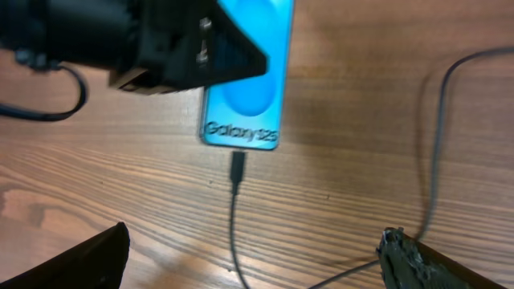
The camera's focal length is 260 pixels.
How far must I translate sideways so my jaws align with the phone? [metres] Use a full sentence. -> The left/right gap between the gripper fingers and the phone measures 0.012 m to the left.
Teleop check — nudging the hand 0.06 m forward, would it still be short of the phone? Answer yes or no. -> Yes.
